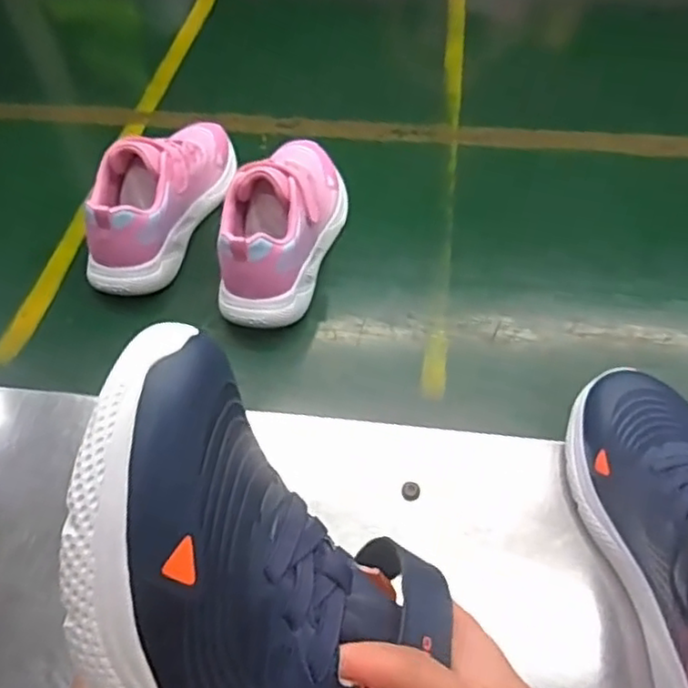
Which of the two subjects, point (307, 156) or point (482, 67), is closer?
point (307, 156)

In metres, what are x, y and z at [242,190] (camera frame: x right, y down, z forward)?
(-0.082, -0.125, 0.534)

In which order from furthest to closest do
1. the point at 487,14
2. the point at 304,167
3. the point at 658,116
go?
1. the point at 487,14
2. the point at 658,116
3. the point at 304,167

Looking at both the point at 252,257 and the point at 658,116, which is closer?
the point at 252,257

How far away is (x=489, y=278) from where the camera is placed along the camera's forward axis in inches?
22.76

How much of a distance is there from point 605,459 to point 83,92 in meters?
1.043

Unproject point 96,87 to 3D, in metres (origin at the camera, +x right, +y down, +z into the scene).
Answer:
(-0.409, -0.424, 1.090)

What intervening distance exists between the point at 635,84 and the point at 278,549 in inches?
39.62

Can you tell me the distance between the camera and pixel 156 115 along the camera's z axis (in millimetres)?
741

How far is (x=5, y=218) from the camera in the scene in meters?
0.803

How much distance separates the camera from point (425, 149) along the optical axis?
0.678 m

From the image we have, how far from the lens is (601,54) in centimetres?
101.0

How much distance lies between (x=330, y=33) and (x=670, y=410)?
952mm

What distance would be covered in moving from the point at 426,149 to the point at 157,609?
0.565 meters

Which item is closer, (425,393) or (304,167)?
(425,393)

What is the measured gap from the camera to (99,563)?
0.675 feet

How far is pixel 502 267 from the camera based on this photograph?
0.587 metres

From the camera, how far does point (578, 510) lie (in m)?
0.409

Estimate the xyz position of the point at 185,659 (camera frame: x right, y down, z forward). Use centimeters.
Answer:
(-5.2, 10.4, 22.2)

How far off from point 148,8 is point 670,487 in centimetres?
103.7

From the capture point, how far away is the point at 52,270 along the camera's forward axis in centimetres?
59.5

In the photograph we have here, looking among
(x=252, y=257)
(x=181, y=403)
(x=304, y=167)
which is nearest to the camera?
(x=181, y=403)

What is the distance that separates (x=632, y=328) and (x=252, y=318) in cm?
30.7
